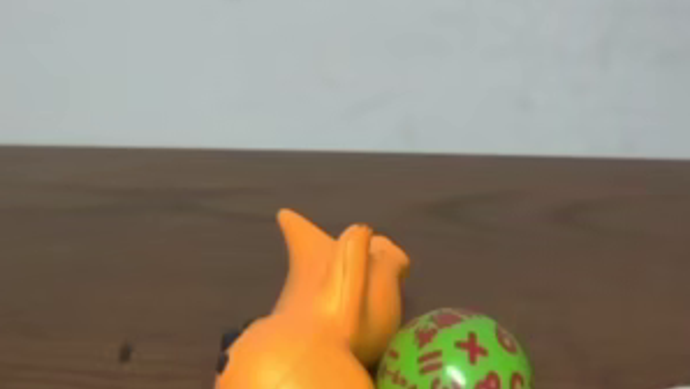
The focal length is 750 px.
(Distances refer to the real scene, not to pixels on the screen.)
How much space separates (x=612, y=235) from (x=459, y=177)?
0.14m

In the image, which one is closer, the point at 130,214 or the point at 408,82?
the point at 130,214

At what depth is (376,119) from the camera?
0.64 meters

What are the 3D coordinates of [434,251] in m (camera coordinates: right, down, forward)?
(0.058, 0.038, 0.490)

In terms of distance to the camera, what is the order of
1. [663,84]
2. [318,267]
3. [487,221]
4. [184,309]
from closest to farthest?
[318,267] < [184,309] < [487,221] < [663,84]

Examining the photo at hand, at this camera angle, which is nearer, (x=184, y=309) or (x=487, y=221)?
(x=184, y=309)

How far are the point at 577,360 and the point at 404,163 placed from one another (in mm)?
272

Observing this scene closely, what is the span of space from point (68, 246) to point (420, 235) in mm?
243

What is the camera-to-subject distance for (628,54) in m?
0.58

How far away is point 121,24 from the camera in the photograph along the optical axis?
2.098 feet

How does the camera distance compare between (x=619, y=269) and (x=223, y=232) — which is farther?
(x=223, y=232)

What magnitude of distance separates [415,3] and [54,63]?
1.035 feet

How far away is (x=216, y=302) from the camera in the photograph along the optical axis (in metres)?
0.45

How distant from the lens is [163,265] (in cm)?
49.1

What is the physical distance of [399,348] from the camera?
30.7 cm

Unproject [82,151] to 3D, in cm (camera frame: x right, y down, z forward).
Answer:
(-23.5, -3.7, 68.3)

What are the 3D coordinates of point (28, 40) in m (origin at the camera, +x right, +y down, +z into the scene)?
(-0.270, -0.130, 0.661)

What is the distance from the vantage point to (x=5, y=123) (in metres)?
0.70

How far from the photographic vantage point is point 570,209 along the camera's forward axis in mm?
536

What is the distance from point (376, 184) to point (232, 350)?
0.981ft

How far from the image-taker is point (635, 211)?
0.53 metres

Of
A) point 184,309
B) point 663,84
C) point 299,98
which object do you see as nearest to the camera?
point 184,309

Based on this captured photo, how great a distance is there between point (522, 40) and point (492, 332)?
34.2 centimetres
